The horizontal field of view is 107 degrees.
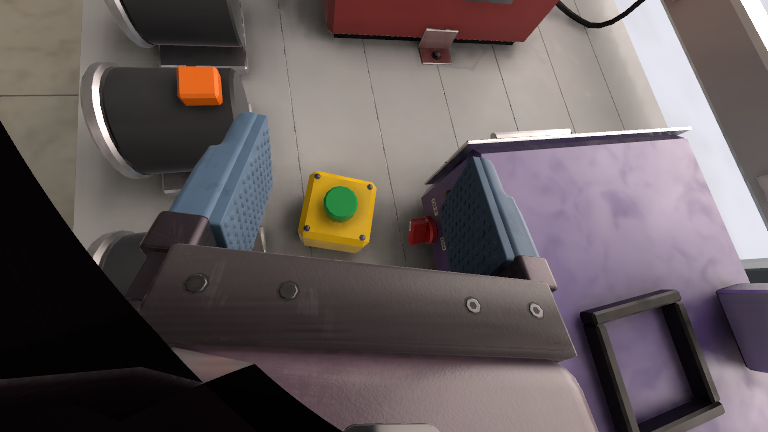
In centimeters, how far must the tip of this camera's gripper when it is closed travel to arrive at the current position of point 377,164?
19.4

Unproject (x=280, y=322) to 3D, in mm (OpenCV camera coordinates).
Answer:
(-20, 21, 56)

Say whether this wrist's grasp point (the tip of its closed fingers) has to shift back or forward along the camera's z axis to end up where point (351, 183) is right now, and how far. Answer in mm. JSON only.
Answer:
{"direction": "forward", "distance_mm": 120}

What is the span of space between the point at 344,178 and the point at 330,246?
64 millimetres

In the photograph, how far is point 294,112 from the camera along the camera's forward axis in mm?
312

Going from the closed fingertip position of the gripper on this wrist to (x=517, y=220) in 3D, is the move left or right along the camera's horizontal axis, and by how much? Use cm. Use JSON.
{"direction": "right", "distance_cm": 5.6}

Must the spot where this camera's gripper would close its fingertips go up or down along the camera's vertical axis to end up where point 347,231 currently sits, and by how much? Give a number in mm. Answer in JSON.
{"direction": "down", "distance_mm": 34}

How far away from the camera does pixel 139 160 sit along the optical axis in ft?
0.682

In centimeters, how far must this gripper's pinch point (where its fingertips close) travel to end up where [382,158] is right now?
19.9

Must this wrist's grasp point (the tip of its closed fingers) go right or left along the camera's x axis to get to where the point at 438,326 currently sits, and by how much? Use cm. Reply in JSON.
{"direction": "right", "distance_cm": 1.9}

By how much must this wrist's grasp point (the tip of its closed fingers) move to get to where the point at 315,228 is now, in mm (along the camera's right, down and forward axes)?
(-49, 31, 103)

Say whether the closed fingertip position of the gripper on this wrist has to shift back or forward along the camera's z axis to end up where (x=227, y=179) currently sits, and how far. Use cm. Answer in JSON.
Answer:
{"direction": "back", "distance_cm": 4.6}

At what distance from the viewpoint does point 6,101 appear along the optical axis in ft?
3.278

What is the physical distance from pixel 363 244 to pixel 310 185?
68 mm

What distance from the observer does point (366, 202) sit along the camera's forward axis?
0.248m

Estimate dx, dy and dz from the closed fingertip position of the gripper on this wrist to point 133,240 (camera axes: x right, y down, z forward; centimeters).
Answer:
(-15.4, 3.6, 5.3)

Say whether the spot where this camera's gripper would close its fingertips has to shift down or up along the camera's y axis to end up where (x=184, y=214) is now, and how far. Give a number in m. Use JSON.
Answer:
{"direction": "down", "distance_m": 0.020}

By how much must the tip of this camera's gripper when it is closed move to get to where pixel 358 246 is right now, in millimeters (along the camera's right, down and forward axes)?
(-14, 47, 113)

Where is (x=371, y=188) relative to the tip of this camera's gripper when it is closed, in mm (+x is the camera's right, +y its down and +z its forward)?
(-4, -4, 122)

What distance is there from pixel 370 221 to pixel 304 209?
5.7 centimetres
